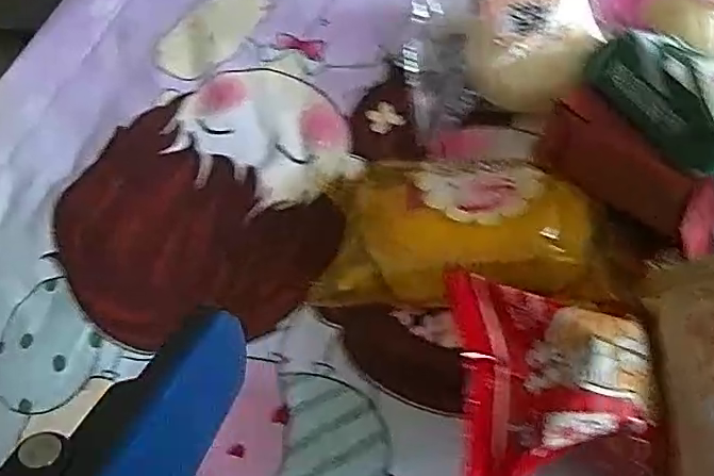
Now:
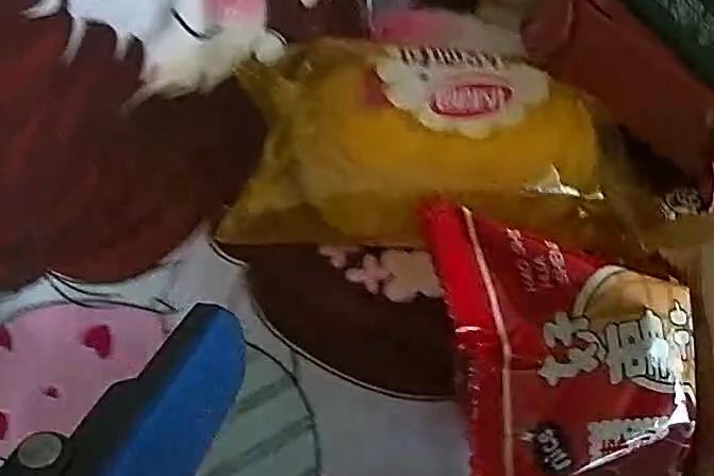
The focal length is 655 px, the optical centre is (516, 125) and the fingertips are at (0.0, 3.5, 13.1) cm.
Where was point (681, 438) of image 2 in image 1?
[633, 433]
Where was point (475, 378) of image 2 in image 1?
[474, 389]
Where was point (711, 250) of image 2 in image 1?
[669, 294]
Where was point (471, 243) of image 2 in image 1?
[476, 298]
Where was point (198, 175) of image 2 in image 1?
[301, 263]
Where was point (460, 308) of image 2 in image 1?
[468, 342]
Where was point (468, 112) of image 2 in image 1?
[483, 207]
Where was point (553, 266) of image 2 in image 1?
[535, 310]
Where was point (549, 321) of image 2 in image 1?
[530, 348]
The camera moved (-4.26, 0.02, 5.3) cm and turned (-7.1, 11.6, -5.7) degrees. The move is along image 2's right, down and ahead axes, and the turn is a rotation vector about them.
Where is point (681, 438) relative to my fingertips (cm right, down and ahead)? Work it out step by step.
In image 1: (633, 433)
Lens distortion: large, but it mostly cancels out here
Corrected for the turn = (633, 433) rotated by (7.1, -11.6, 5.7) degrees = (472, 339)
Parallax in x = 472 − 681 = -209 px
Pixels from centre = 472 − 516 = -44 px
Depth = (focal length × move right − pixels from centre × move ahead) / parallax = (655 × (-4.26) − (-44) × 5.3) / (-209) = (-2790.3 − (-233.2)) / (-209) = -2557.1 / (-209) = 12.2 cm
Right of the camera ≈ 3.4 cm
Down from the camera ≈ 6.5 cm
Offset = (right, down, depth) − fingertips = (3.4, 6.5, 12.2) − (0.0, 3.5, 13.1) = (3.4, 3.0, -0.9) cm
Between the fingers? no
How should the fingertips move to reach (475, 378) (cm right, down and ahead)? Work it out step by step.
In image 1: (474, 389)
Lens distortion: large, but it mostly cancels out here
Corrected for the turn = (474, 389) rotated by (7.1, -11.6, 5.7) degrees = (319, 295)
Parallax in x = 319 − 475 = -156 px
Pixels from centre = 319 − 516 = -197 px
Depth = (focal length × move right − pixels from centre × move ahead) / parallax = (655 × (-4.26) − (-197) × 5.3) / (-156) = (-2790.3 − (-1044.1)) / (-156) = -1746.2 / (-156) = 11.2 cm
Right of the camera ≈ -0.8 cm
Down from the camera ≈ 4.6 cm
Offset = (right, down, depth) − fingertips = (-0.8, 4.6, 11.2) − (0.0, 3.5, 13.1) = (-0.8, 1.1, -1.9) cm
Between the fingers? yes
